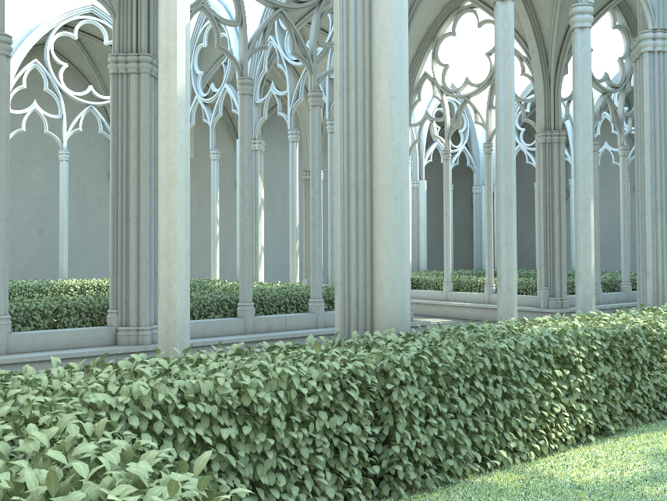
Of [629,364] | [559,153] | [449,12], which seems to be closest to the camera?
[629,364]

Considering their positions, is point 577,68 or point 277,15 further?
point 277,15

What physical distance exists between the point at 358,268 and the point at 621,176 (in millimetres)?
13328

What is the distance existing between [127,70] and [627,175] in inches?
486

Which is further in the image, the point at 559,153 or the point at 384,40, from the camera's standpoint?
the point at 559,153

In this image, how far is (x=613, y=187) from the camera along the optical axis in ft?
88.9

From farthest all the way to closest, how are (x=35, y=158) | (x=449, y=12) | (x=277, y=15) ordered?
(x=35, y=158) → (x=449, y=12) → (x=277, y=15)

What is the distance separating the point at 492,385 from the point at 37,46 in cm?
1969

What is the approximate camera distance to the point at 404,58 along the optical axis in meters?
5.13

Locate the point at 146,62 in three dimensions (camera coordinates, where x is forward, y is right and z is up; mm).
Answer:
(8757, -2389, 2408)

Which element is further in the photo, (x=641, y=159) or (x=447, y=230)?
(x=447, y=230)

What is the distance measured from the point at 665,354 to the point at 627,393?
1.97 feet

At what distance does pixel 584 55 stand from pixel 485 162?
8.88 metres

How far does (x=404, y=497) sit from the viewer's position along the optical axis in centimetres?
398

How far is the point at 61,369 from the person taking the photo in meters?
3.16

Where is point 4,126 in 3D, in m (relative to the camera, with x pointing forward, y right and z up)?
(7.90, -3.81, 1.44)

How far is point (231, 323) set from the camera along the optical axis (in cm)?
976

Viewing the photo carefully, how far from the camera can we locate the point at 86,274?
21107mm

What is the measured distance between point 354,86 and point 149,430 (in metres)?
3.04

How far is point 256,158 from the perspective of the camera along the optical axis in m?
15.2

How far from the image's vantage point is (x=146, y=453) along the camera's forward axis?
6.31 feet

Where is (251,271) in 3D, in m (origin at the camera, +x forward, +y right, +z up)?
(10.03, -1.20, -0.31)

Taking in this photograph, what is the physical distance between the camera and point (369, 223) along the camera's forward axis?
5.15m
